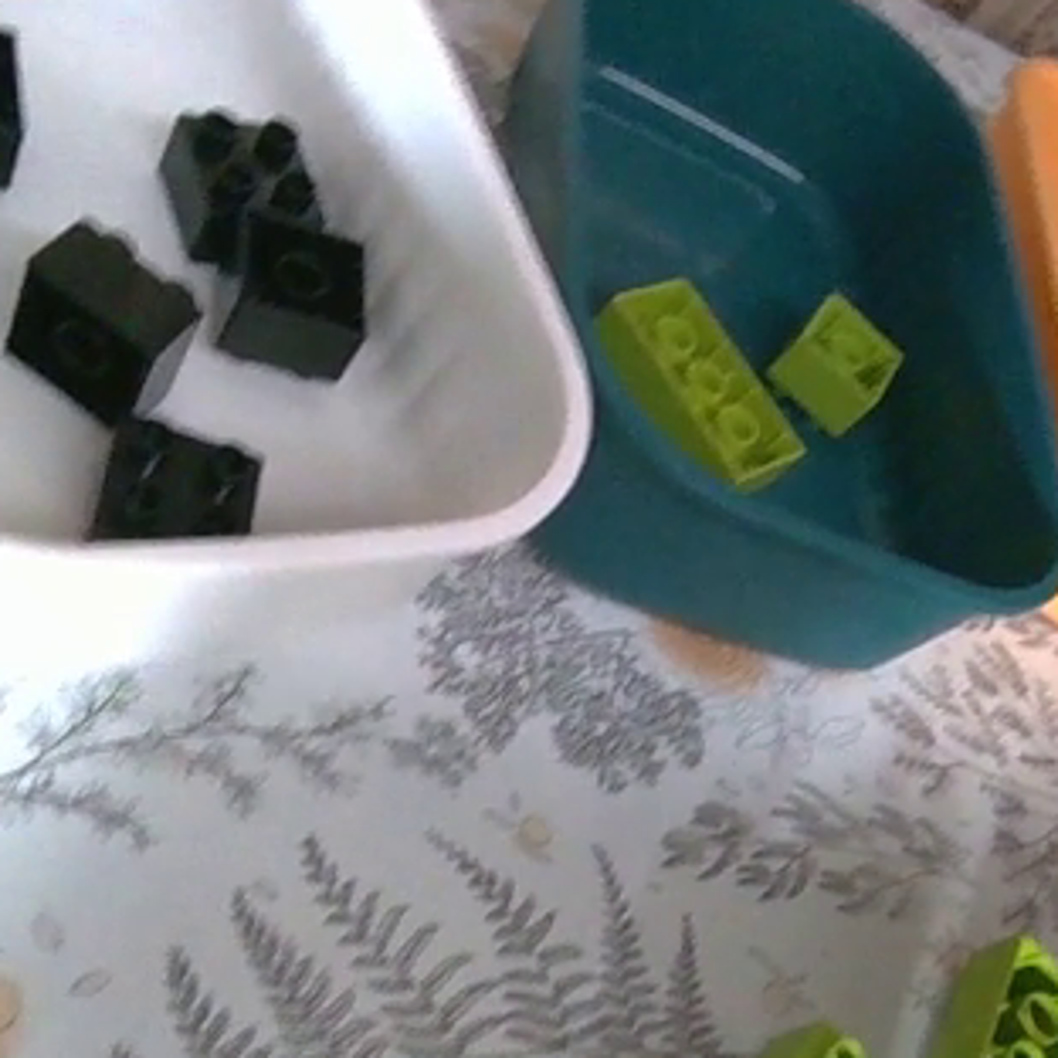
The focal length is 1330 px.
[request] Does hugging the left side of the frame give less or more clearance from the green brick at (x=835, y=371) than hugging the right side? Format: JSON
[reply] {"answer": "more"}
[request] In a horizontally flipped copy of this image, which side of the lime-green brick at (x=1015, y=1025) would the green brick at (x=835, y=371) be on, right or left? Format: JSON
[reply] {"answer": "right"}
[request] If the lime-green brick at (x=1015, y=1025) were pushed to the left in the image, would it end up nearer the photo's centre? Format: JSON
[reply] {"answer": "yes"}
